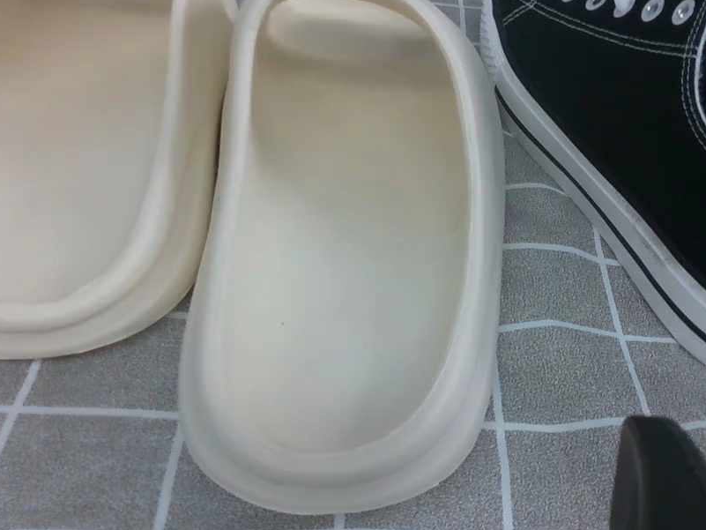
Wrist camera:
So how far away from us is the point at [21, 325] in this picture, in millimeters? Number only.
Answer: 233
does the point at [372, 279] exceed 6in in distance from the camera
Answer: Yes.
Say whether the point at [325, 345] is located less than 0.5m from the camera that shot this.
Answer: Yes.
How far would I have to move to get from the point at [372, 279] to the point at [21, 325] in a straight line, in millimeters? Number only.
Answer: 101
